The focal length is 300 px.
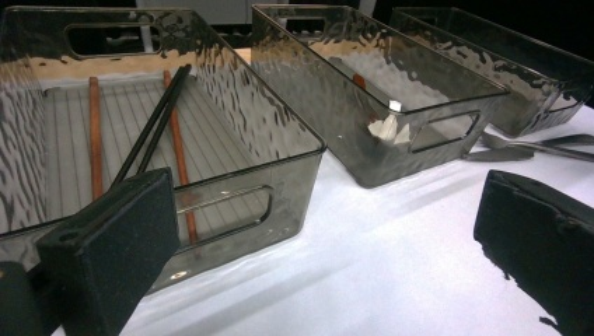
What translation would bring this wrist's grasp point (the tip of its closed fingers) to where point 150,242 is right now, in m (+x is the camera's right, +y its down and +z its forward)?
(-0.044, 0.011, -0.043)

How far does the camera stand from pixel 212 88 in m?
0.320

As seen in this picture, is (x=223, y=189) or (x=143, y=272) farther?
(x=223, y=189)

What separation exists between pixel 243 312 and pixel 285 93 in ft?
0.787

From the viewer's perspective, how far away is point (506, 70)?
35.3 centimetres

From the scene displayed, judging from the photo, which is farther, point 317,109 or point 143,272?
point 317,109

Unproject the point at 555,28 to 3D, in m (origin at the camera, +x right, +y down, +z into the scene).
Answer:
(0.796, -0.428, 0.925)

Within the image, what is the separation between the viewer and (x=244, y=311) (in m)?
0.169

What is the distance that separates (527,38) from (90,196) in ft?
1.929

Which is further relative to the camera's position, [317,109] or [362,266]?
[317,109]

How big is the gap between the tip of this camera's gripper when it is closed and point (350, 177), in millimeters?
163

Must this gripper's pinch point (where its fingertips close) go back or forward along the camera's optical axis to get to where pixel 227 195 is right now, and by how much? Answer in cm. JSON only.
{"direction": "forward", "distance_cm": 3.4}

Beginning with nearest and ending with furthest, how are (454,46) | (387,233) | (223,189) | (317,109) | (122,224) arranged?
(122,224) < (223,189) < (387,233) < (317,109) < (454,46)

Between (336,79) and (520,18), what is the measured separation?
1.117 metres

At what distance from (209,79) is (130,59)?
0.299 ft

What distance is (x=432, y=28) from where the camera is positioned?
42.1cm

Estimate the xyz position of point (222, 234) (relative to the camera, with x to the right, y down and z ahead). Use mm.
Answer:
(-41, 37, 168)

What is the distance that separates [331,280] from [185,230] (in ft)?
0.328

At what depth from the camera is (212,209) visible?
218 mm

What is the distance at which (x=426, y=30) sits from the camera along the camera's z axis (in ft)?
1.412

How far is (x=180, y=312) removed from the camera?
0.163 metres

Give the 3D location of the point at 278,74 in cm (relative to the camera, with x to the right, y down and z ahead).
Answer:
(-2.0, -10.6, 34.5)

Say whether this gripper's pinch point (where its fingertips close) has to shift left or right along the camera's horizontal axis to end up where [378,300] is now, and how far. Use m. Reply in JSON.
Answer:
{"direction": "right", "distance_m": 0.040}

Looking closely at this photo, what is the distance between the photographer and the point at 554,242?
0.208ft

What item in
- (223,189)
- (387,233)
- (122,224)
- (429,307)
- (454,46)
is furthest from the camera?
(454,46)

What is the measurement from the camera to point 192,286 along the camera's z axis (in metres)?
0.174

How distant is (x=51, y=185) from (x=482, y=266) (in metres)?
0.315
